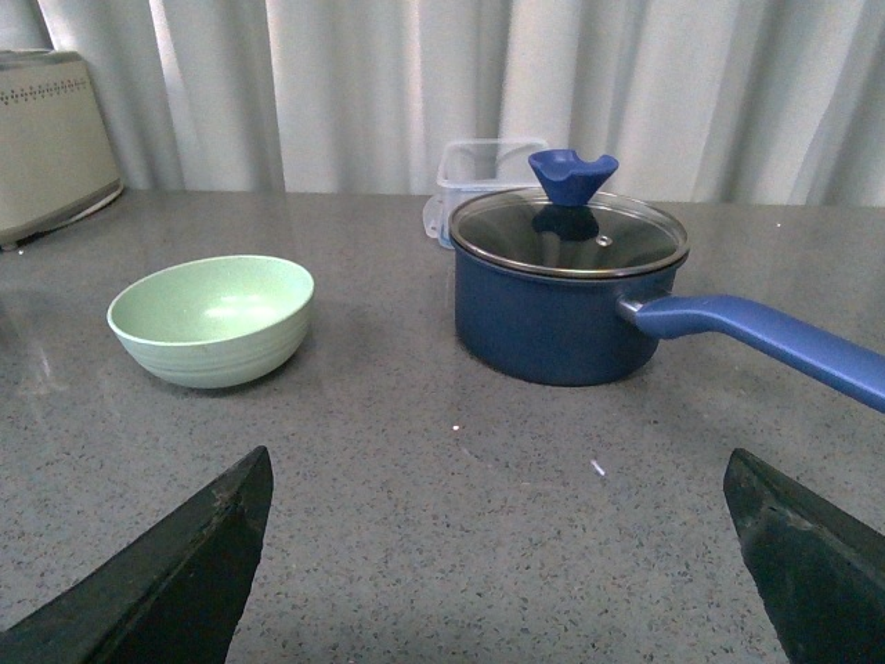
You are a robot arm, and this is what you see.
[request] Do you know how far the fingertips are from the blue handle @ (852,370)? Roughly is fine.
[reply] Approx. 22 cm
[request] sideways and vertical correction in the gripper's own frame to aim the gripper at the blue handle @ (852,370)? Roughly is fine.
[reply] Right: 17 cm, down: 6 cm
